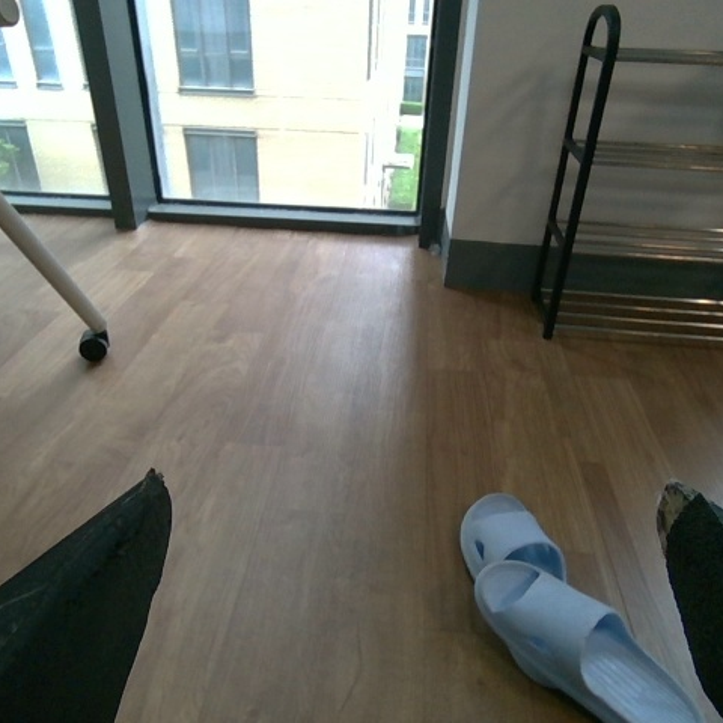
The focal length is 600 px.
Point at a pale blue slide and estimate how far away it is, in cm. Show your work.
Pixel: (568, 640)
Edges: (564, 691), (613, 610)
Size in the image = √((613 - 564)² + (691 - 610)²) = 95 px
Real size ≈ 8.4 cm
Distance = focal length · real size / size in the image = 600 · 8.4 / 95 = 53.1 cm
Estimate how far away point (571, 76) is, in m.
1.113
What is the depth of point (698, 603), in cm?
8.7
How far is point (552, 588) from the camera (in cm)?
56.7
